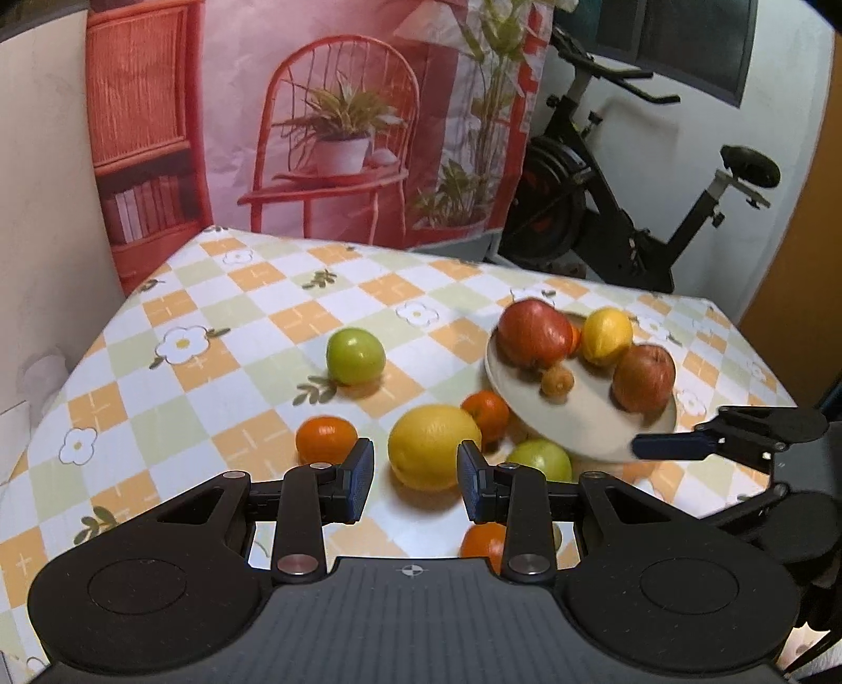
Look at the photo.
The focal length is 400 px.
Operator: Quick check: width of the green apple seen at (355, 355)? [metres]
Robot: 0.047 m.
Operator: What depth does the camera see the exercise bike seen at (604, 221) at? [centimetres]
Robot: 117.7 cm.
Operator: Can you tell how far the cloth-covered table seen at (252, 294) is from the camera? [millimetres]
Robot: 398 mm.
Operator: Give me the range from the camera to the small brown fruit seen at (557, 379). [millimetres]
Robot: 314 mm.
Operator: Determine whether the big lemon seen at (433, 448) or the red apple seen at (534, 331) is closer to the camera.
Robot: The big lemon.
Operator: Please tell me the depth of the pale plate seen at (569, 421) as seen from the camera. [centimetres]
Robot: 31.2 cm.
